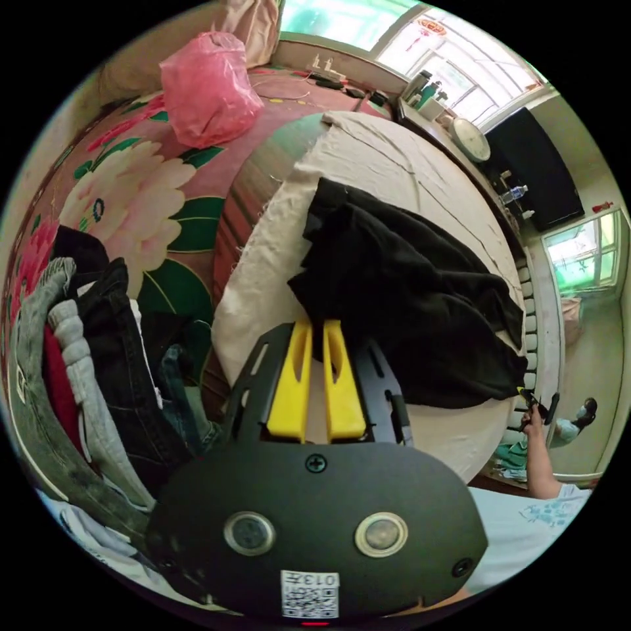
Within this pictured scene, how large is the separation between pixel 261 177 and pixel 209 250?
0.174 metres

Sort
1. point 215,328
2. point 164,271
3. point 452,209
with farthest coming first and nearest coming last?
point 452,209 > point 164,271 > point 215,328

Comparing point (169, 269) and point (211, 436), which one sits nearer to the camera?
point (211, 436)

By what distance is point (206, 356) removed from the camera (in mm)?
299

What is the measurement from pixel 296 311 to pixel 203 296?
0.641 feet

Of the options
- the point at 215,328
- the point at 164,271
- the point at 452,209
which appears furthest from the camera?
the point at 452,209

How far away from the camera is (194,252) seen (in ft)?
1.025

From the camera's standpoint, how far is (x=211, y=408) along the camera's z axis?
288 millimetres

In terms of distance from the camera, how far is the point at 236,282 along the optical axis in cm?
23.7

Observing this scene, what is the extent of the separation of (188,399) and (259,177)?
0.399 m

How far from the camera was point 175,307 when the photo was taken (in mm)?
292

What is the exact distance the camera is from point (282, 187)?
278mm

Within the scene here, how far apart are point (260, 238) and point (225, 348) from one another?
0.167 meters

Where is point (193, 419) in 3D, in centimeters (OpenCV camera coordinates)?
(-19.0, 15.2, 22.0)

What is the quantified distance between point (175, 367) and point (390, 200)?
1.768 ft

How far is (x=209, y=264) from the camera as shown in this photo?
319mm

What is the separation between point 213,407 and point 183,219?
1.317ft

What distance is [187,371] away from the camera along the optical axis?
26.3cm

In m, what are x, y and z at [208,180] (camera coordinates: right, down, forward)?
(-0.273, -0.345, 0.332)

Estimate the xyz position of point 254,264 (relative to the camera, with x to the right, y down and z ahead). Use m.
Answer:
(-0.091, -0.079, 0.250)

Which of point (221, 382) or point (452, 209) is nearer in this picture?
point (221, 382)

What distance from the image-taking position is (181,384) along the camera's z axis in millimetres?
222
